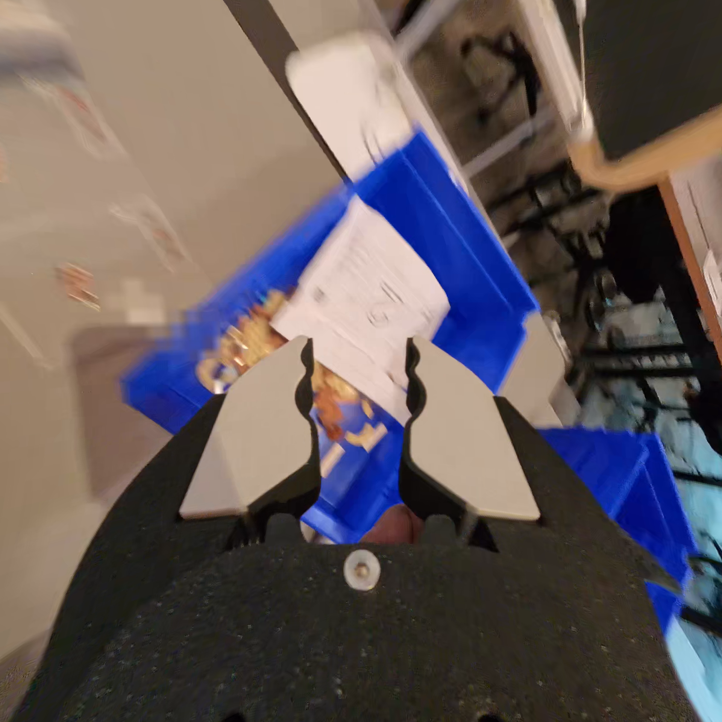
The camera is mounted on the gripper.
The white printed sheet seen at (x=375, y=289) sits 295 mm from the camera.
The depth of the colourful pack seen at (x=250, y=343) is 257 mm.
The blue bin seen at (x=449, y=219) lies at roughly 290 mm from the camera.
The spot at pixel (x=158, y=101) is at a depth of 247 mm.
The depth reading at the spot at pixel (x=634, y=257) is 1573 mm.
